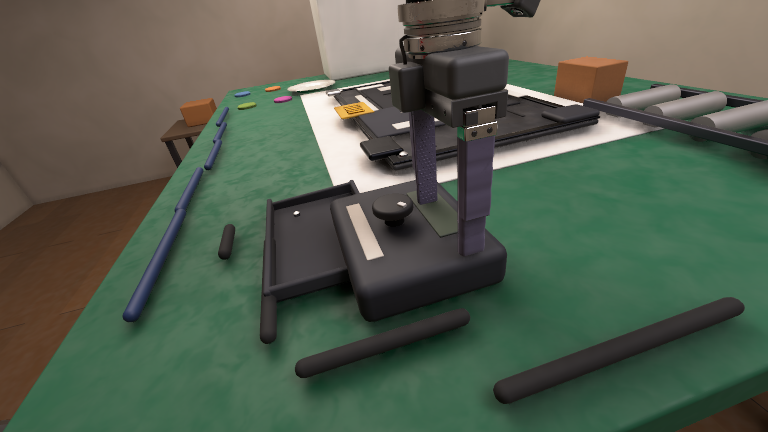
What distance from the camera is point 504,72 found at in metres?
0.239

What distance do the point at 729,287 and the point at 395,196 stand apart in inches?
13.34

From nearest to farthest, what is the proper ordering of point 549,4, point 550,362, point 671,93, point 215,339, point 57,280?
point 550,362 < point 215,339 < point 671,93 < point 549,4 < point 57,280

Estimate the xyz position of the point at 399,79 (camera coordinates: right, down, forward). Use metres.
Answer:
(0.013, -0.111, 0.271)

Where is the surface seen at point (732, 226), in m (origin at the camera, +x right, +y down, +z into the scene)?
(0.410, 0.012, 0.393)

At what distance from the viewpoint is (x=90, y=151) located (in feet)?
8.646

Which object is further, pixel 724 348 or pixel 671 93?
pixel 671 93

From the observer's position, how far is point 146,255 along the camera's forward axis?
49.2cm

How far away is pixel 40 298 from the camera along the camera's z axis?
5.409 ft

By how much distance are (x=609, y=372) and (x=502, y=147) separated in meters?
0.479

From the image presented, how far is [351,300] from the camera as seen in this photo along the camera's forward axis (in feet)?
1.200

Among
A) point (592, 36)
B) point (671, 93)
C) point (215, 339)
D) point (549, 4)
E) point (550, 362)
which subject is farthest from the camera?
point (549, 4)

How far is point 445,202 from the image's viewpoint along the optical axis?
415mm

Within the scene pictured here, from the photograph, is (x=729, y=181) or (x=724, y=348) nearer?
(x=724, y=348)

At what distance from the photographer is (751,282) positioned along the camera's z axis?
1.058ft

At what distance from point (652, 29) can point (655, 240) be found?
106.0 cm

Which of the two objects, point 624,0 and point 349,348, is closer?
point 349,348

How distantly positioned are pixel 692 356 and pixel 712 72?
3.550ft

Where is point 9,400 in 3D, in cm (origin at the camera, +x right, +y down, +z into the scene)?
(-131.5, 64.8, 117.5)

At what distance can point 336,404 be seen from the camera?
0.887 ft

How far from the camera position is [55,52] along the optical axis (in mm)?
2299

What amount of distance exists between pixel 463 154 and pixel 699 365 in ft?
0.813

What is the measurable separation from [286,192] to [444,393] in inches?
17.97
